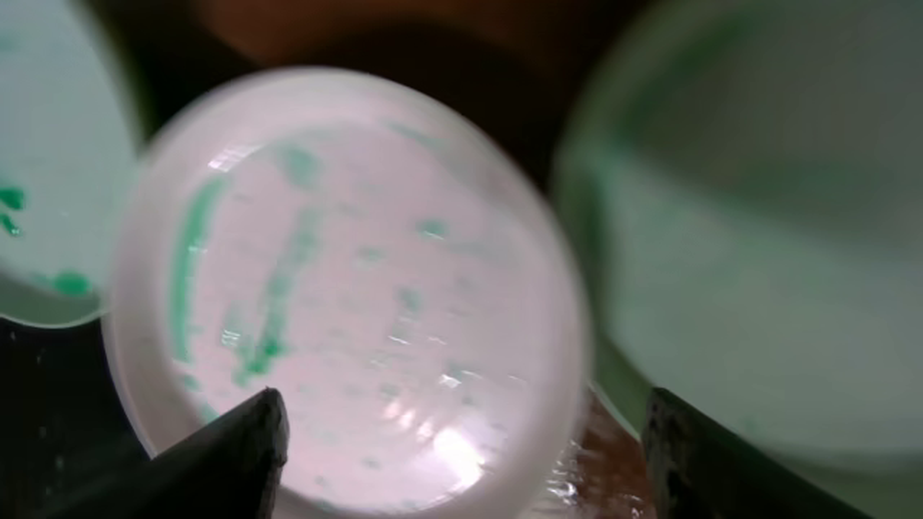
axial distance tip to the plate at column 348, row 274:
8.3 centimetres
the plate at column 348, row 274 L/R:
Left
